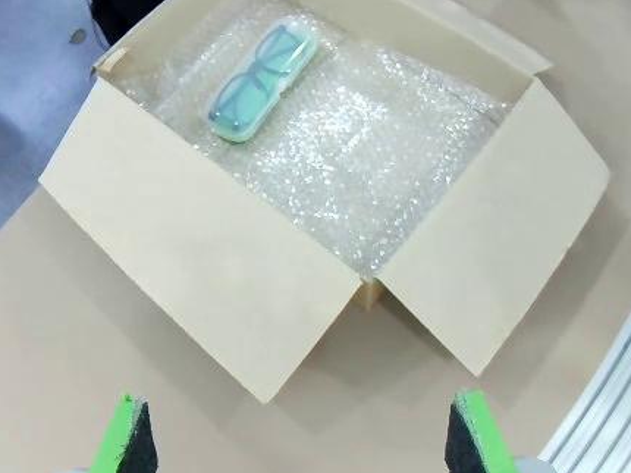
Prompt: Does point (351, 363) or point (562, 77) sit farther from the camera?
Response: point (562, 77)

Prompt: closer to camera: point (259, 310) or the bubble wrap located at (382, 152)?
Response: point (259, 310)

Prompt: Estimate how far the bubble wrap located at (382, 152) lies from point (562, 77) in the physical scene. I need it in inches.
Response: 10.1in

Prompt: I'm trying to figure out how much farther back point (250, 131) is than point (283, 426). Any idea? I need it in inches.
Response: 3.6in

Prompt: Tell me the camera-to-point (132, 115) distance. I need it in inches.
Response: 19.1in

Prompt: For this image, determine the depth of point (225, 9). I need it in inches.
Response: 23.3in

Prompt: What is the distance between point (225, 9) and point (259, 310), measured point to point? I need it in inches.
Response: 14.8in

